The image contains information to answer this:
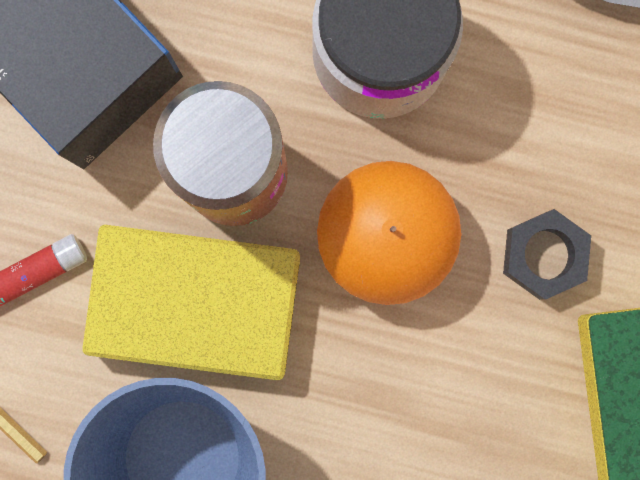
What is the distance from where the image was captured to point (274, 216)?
0.72 m

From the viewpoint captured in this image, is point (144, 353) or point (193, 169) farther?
point (144, 353)

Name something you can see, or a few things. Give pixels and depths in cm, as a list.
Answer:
- nut (572, 242): 70.1 cm

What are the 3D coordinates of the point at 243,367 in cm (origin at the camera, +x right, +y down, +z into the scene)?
(-3.6, 6.1, 68.8)

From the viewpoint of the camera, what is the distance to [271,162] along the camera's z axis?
0.59m

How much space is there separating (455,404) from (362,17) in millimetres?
205

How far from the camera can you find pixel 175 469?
71.2cm

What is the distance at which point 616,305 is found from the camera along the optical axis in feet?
2.36

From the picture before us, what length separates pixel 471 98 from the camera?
72.5cm

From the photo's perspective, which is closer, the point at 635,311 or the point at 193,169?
the point at 193,169

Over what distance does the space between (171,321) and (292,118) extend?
0.12 metres

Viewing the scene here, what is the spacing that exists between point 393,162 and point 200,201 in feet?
0.42

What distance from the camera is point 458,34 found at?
632 millimetres

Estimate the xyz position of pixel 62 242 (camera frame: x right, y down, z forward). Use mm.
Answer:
(-126, 1, 707)

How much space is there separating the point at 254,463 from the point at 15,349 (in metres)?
0.15

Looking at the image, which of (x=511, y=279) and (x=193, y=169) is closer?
(x=193, y=169)

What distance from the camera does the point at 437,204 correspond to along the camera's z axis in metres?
0.67

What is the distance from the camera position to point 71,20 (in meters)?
0.65
